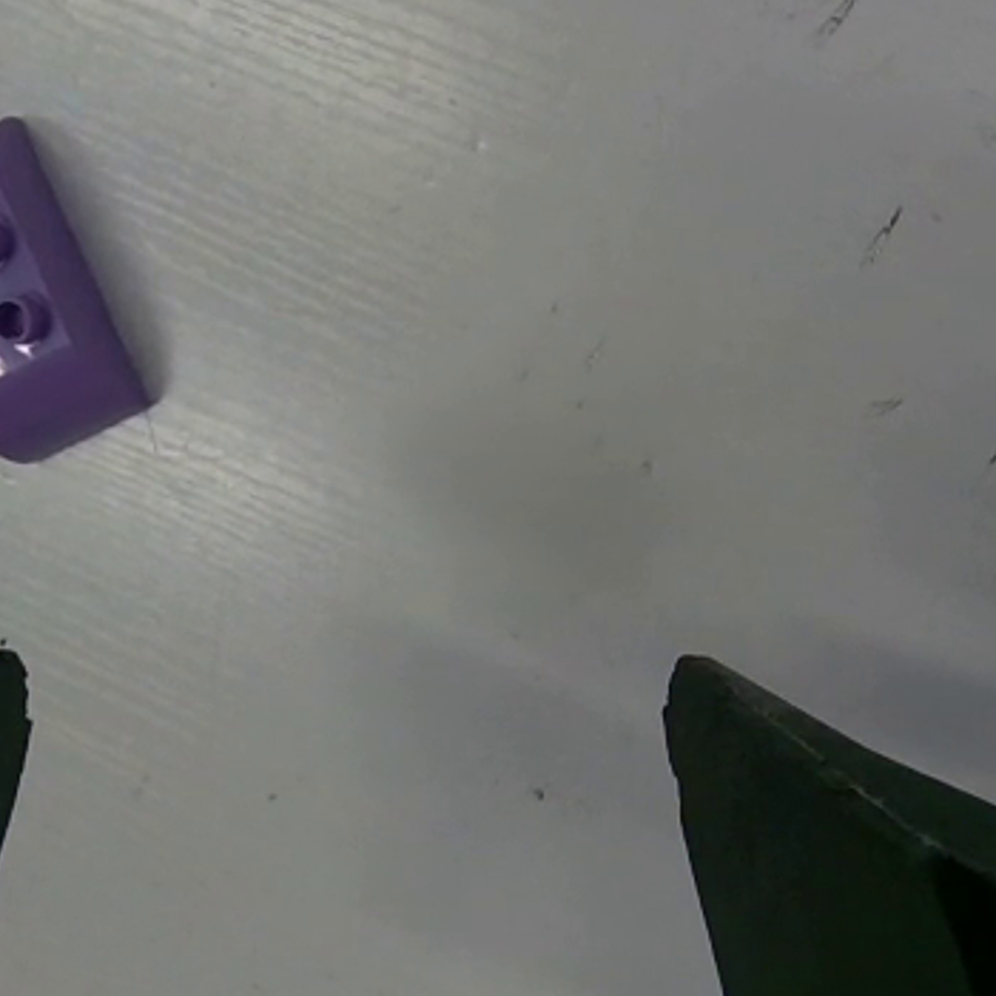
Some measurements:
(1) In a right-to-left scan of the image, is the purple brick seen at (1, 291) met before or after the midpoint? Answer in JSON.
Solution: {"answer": "after"}
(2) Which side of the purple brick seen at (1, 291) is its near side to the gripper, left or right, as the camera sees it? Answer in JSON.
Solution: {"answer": "right"}
